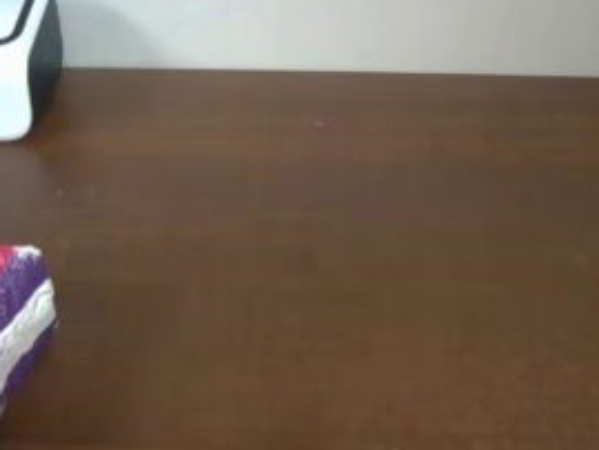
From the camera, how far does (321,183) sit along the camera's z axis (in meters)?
0.47

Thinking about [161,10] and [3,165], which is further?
[161,10]

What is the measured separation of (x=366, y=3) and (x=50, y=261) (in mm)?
333

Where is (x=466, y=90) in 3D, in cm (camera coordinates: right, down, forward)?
(14.1, -11.4, 59.4)

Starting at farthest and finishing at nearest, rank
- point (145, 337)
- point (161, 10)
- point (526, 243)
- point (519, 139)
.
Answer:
point (161, 10), point (519, 139), point (526, 243), point (145, 337)

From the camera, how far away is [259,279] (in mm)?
395

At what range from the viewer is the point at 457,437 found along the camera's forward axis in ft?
1.01

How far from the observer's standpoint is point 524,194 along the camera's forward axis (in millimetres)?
458

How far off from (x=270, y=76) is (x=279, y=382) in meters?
0.34

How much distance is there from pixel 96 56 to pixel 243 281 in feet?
1.07

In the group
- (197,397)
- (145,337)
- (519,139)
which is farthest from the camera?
(519,139)

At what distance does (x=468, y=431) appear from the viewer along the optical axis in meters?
0.31

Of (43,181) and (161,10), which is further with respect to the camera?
(161,10)

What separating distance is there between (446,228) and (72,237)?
0.22 meters

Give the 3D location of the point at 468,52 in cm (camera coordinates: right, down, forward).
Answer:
(14.8, -15.0, 60.9)

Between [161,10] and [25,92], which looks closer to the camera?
[25,92]

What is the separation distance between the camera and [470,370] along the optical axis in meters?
0.34

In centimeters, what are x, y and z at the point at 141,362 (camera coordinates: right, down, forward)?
(-7.2, 6.2, 34.6)

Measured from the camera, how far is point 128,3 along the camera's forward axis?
60.0 centimetres

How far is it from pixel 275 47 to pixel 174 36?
0.09 m

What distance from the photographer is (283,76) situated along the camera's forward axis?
2.025 ft

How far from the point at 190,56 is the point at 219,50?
0.03 metres

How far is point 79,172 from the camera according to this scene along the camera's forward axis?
0.49 metres
